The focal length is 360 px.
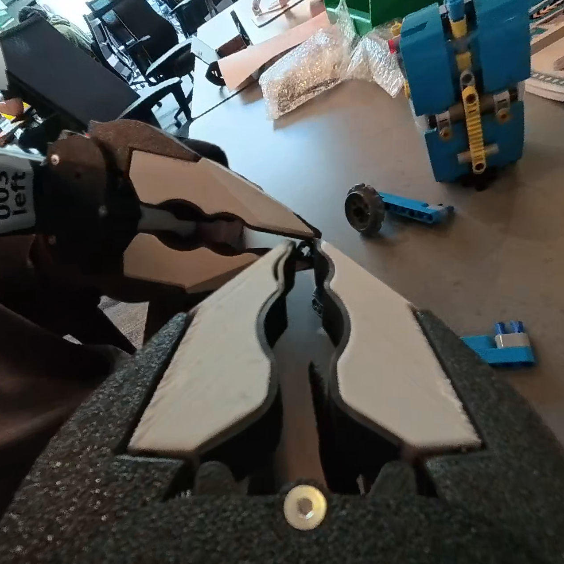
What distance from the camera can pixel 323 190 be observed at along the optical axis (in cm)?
35.3

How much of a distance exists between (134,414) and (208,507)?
0.027 meters

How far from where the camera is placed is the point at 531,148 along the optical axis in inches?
9.95

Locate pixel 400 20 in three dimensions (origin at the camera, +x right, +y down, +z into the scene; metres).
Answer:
(0.149, -0.320, 0.421)

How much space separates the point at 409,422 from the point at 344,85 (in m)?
0.521

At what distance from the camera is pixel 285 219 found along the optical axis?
0.513ft

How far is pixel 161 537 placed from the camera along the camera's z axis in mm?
50

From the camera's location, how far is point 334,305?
10.0 cm

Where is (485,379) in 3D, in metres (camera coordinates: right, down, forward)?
(0.044, 0.021, 0.073)

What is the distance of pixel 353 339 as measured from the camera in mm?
85

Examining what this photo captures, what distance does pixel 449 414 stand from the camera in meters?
0.067

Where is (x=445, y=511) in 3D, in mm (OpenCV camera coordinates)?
(24, 33, 49)

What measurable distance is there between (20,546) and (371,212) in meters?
0.248

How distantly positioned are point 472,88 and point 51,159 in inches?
9.39

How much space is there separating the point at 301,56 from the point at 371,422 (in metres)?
0.570

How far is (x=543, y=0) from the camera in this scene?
0.368 meters

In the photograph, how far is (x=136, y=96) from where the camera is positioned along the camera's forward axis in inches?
57.38
